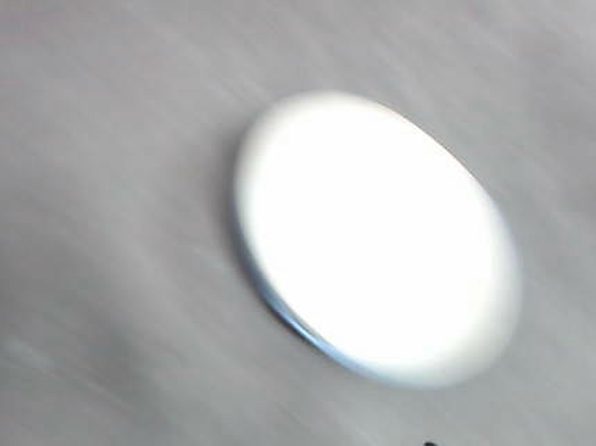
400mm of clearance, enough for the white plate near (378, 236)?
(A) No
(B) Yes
B
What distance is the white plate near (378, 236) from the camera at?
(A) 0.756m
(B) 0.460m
B
